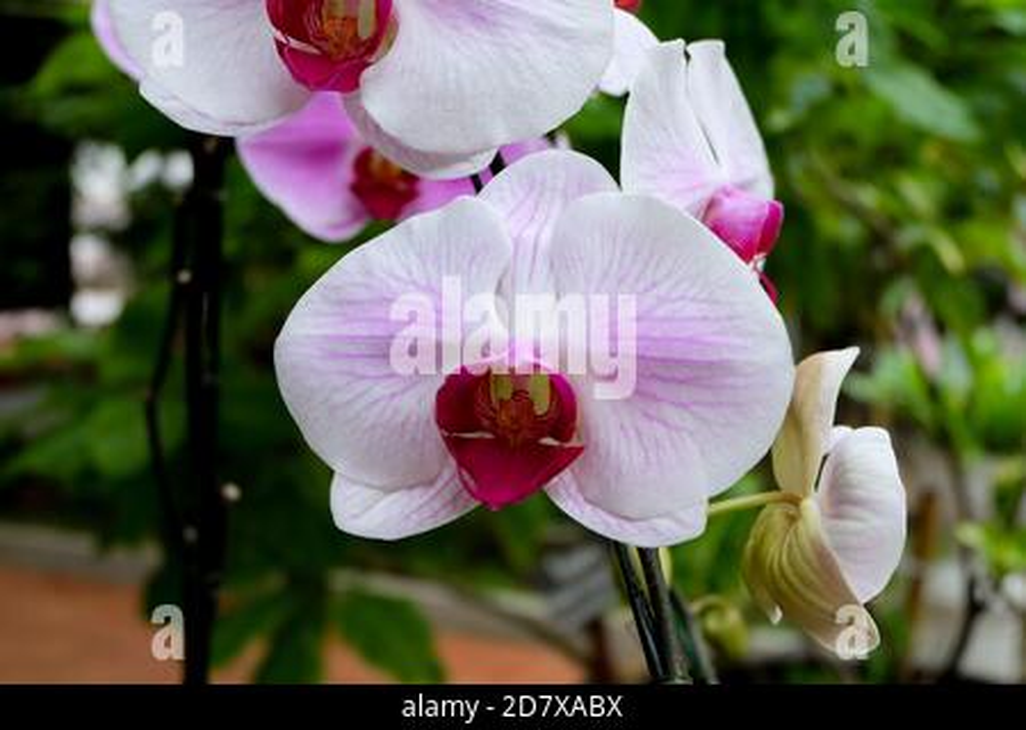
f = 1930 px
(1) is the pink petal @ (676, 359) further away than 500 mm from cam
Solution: No
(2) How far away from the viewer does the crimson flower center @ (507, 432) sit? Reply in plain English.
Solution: Looking through the camera, the crimson flower center @ (507, 432) is about 373 mm away.
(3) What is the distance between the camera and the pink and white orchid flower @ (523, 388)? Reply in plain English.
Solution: Looking through the camera, the pink and white orchid flower @ (523, 388) is about 381 mm away.
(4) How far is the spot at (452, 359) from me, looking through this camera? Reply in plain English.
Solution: The range from the camera to the spot at (452, 359) is 377 mm.
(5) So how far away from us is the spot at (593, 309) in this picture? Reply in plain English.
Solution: Looking through the camera, the spot at (593, 309) is about 377 mm away.
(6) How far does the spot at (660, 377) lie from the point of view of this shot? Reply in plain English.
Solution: The image puts the spot at (660, 377) at a depth of 377 mm.
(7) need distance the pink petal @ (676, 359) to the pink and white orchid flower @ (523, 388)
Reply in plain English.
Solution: In the real scene, the pink petal @ (676, 359) and the pink and white orchid flower @ (523, 388) are separated by 31 mm, point to point.
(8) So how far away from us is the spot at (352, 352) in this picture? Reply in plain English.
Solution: The estimated depth of the spot at (352, 352) from the camera is 373 mm.
